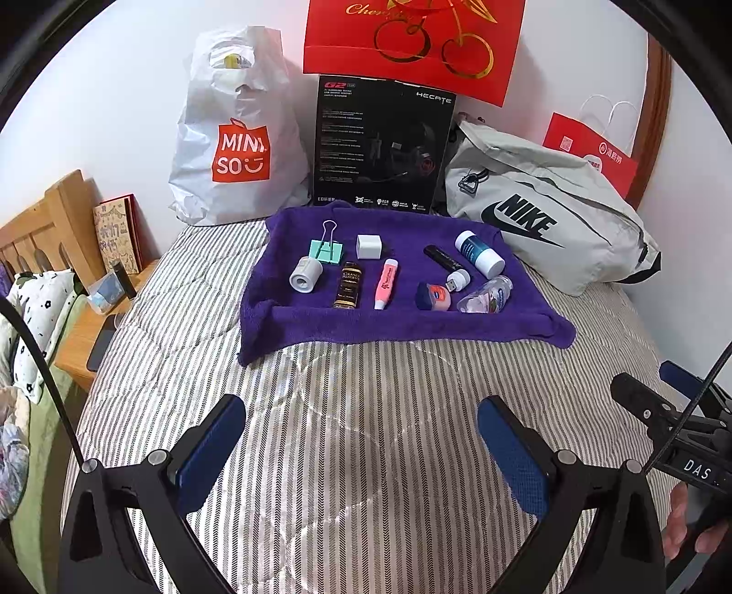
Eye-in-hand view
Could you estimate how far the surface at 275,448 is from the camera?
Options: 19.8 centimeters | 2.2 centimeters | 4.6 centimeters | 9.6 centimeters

19.8 centimeters

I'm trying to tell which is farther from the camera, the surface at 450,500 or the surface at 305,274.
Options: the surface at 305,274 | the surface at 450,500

the surface at 305,274

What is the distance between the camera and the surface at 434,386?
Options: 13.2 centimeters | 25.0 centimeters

25.0 centimeters

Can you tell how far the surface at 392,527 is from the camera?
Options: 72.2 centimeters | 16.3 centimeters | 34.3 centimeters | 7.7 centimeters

16.3 centimeters

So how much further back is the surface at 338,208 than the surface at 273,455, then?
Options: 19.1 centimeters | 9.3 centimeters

19.1 centimeters

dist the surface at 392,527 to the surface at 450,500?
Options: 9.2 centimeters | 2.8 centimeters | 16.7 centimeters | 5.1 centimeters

5.1 centimeters

